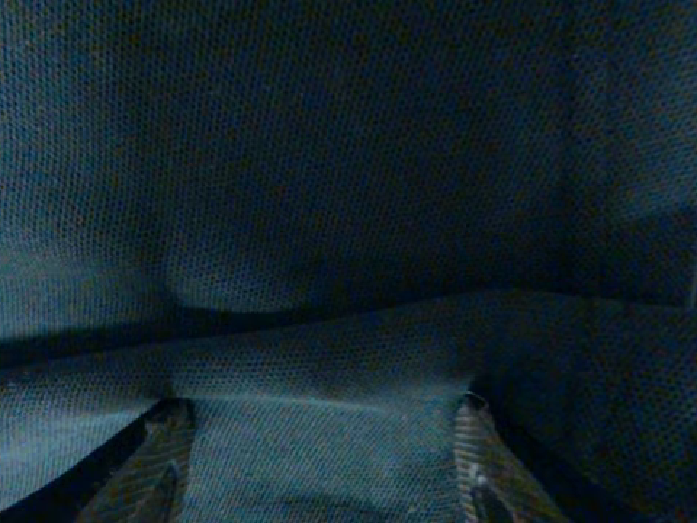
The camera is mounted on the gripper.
Prompt: depth check: the spot at pixel column 439, row 458 beyond the spot at pixel column 543, row 204?
Response: yes

Prompt: Distance of the spot at pixel column 174, row 459 from camera < 5.1 in?
Response: yes

Prompt: The spot at pixel column 66, row 419 is how far from the camera?
Response: about 3.5 in

Prompt: Find the depth of the spot at pixel column 311, row 100.
Response: about 2.8 in

Prompt: How far is the spot at pixel column 311, row 100 to the spot at pixel column 543, row 204?
Response: about 1.6 in

Prompt: What's the straight distance from the spot at pixel column 288, row 384 over to the spot at pixel column 66, row 419?
Response: about 1.8 in

Prompt: Say whether the spot at pixel column 588, row 281 is located less than 5 in from the camera that shot this.
Response: yes

Prompt: depth of the spot at pixel column 288, row 384
Response: about 3.4 in

